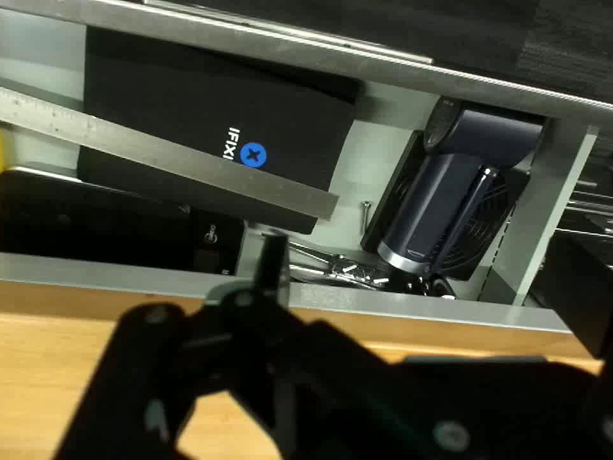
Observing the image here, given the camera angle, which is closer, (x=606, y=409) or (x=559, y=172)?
(x=606, y=409)

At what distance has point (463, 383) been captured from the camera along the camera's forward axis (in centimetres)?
8.7

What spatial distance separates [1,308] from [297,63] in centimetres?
24.4

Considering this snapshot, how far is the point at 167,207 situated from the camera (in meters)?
0.408

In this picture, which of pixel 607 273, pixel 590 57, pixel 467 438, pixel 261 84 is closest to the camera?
pixel 467 438

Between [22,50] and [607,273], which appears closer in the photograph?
[607,273]

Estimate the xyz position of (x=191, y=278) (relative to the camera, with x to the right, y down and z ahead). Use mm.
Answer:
(-91, 39, 379)

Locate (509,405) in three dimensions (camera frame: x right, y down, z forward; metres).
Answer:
(0.036, 0.031, 0.081)

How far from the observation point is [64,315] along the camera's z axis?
314 mm

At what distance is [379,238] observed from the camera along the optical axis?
0.452 meters

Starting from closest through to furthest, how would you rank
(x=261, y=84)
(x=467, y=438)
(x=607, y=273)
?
(x=467, y=438)
(x=607, y=273)
(x=261, y=84)

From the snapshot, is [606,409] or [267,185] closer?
[606,409]

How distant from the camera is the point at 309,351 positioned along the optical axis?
8.7 centimetres

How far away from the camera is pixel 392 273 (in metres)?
0.460

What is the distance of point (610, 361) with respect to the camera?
8.3 centimetres

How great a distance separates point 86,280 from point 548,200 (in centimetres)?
38.5

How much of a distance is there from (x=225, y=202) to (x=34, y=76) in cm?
17.6

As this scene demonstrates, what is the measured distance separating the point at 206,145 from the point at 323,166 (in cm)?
9.8

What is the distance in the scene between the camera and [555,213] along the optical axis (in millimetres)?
400

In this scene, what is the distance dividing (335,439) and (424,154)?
365mm

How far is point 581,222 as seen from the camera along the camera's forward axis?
679mm

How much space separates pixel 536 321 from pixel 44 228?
0.432 metres

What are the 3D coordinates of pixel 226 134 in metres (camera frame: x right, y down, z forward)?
(-0.064, -0.077, 0.384)
